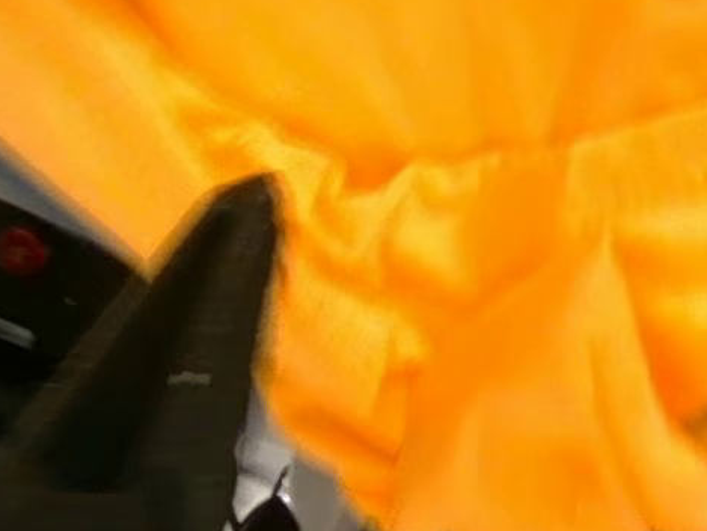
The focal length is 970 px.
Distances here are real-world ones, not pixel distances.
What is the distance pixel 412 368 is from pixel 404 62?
6.5 cm

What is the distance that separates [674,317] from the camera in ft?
0.624

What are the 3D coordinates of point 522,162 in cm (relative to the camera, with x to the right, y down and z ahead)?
(3.6, -2.2, 20.3)

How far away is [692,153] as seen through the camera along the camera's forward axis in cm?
18.6

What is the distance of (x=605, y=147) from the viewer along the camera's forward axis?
194 mm

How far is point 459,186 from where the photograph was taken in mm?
208

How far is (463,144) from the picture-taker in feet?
0.686

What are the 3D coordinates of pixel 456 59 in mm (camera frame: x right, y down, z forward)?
(22, -43, 203)

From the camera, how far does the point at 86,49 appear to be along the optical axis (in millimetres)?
207

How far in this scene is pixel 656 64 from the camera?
0.188 m

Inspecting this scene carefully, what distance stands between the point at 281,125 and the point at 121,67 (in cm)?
3.5

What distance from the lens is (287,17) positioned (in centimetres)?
20.6

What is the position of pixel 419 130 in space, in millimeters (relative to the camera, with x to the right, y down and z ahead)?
(15, -29, 210)

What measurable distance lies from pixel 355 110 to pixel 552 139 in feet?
0.140

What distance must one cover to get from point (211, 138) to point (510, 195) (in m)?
0.065

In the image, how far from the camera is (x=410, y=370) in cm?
20.9
